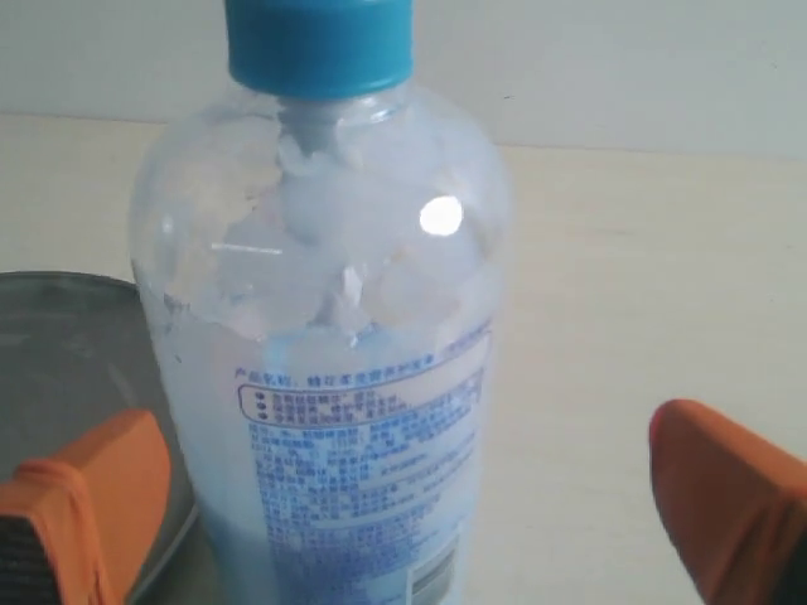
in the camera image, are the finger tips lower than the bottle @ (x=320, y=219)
yes
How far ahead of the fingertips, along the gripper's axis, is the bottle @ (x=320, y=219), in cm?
about 1.0 cm
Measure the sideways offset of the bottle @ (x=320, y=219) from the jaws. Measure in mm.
16 mm left
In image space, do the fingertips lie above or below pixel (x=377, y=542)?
above
